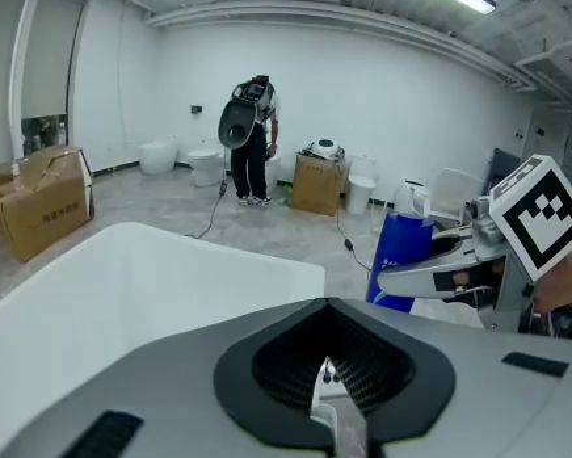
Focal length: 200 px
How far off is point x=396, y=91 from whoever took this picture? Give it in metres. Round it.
2.08

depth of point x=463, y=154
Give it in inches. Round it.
86

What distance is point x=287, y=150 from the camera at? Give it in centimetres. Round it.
289

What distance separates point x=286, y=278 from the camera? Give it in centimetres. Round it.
57

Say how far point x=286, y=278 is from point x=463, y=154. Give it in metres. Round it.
3.43

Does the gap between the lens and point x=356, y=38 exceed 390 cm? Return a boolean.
false

